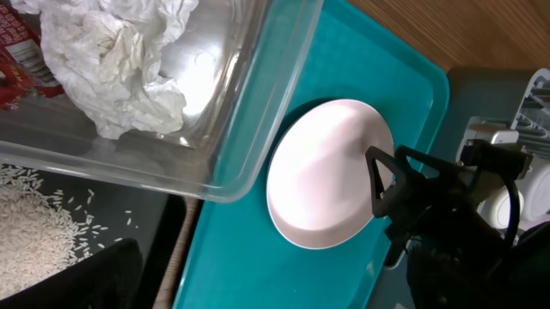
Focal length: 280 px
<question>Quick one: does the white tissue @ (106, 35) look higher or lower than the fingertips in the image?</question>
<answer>higher</answer>
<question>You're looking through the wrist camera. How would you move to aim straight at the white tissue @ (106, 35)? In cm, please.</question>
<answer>left: 10.6 centimetres and up: 6.3 centimetres</answer>
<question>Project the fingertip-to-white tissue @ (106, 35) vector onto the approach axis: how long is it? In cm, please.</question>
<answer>11.8 centimetres</answer>
